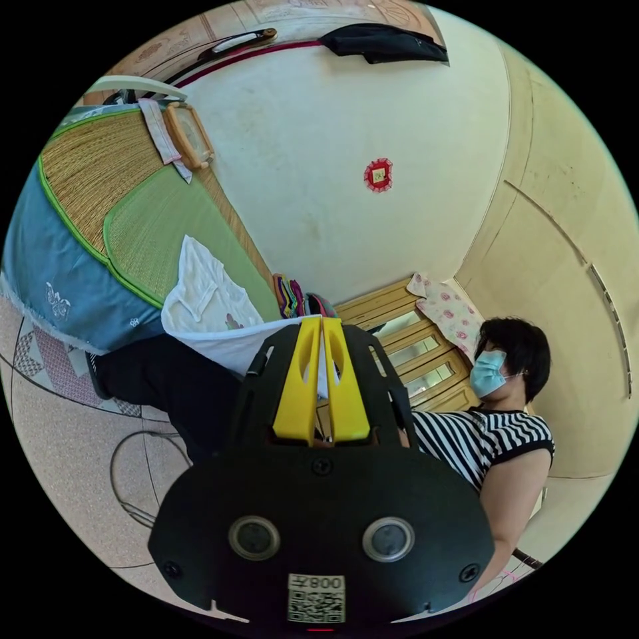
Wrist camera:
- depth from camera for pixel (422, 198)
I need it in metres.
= 1.67
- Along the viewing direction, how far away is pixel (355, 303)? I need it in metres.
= 2.93
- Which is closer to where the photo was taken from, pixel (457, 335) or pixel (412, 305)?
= pixel (457, 335)
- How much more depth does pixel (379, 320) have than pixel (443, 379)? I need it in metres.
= 0.53
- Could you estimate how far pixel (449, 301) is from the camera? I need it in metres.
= 2.53
